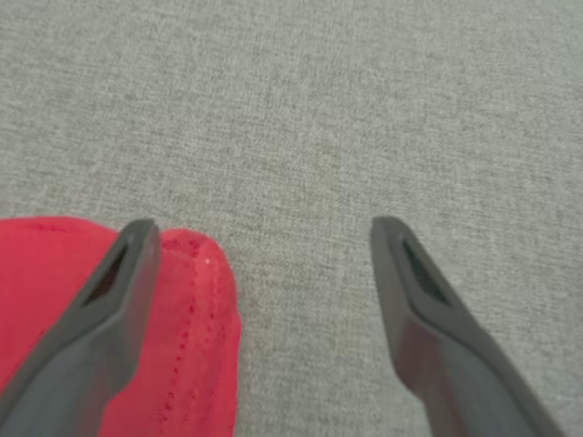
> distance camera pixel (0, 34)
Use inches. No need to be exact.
about 6 inches
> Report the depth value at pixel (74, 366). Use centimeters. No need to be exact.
about 7 centimeters
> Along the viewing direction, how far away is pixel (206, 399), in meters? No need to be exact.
about 0.12 meters
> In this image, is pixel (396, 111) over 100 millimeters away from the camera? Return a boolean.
true
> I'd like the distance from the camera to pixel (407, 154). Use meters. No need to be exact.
about 0.17 meters
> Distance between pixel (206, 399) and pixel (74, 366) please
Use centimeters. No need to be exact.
about 5 centimeters
